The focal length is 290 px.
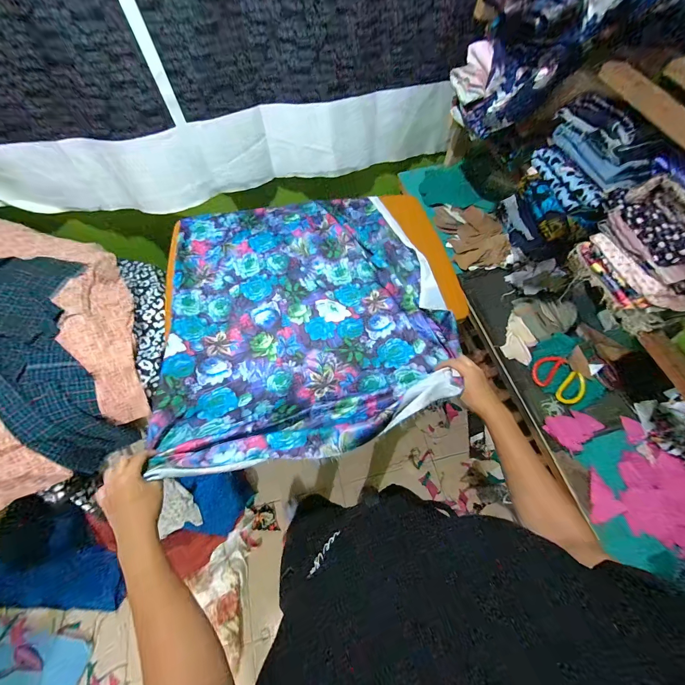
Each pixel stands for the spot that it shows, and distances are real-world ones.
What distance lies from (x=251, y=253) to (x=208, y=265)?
11.3 cm

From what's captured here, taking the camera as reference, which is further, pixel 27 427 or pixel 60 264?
pixel 60 264

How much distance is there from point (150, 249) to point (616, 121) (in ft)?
4.582

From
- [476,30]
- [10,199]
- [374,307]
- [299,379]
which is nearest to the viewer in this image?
[299,379]

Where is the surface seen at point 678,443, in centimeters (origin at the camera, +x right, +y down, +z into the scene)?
(78.1, 23.4, 68.4)

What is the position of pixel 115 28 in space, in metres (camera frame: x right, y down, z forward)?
(-0.505, -0.698, 0.655)

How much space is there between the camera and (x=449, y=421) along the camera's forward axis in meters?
1.311

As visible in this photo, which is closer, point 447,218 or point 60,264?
point 60,264

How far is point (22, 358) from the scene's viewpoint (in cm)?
68.3

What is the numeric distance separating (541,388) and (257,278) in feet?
2.557

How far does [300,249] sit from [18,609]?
1620mm

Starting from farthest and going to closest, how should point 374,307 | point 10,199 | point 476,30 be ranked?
point 10,199 → point 476,30 → point 374,307

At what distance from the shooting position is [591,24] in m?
0.496

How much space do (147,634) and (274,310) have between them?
56.0 centimetres

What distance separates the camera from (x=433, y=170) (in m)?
1.147

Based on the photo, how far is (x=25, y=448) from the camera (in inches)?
27.13

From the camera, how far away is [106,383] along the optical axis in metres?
0.728

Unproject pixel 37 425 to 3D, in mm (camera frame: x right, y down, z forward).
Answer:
(-701, 190, 677)

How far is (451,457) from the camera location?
4.161ft

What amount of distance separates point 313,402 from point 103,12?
94.5cm

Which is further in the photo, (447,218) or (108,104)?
(447,218)

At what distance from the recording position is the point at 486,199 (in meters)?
1.071

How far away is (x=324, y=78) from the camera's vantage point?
0.853 m
